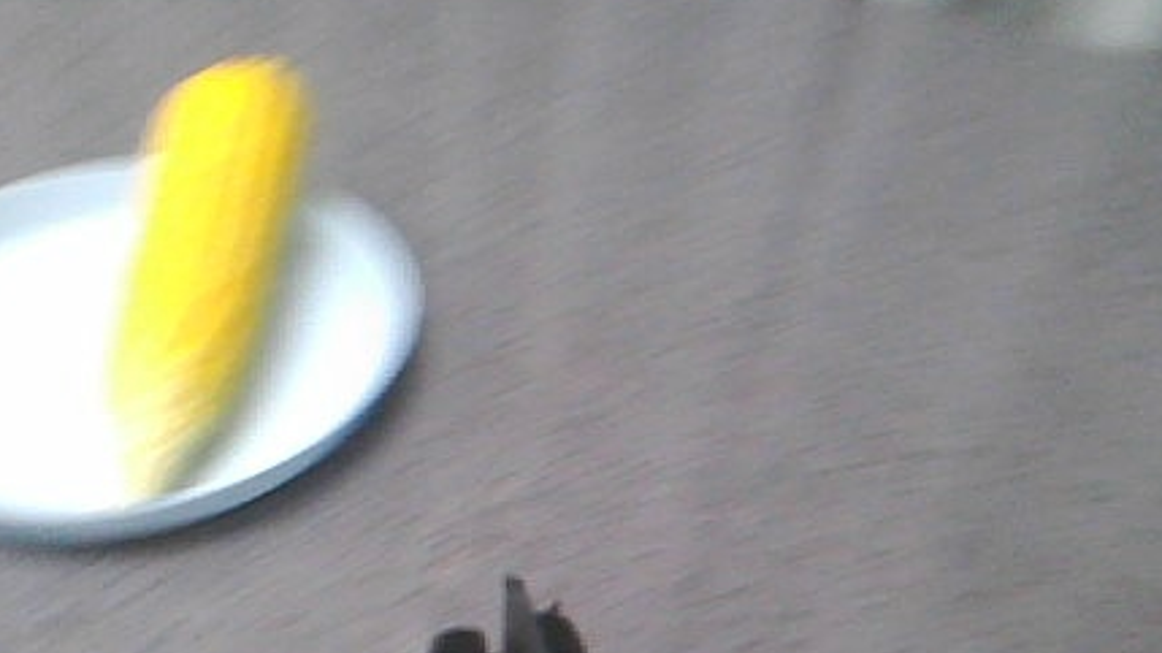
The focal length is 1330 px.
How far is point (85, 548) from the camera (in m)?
0.393
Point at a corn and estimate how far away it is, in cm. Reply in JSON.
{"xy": [226, 147], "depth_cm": 46.0}
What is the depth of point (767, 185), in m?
0.575
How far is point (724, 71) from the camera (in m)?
0.657
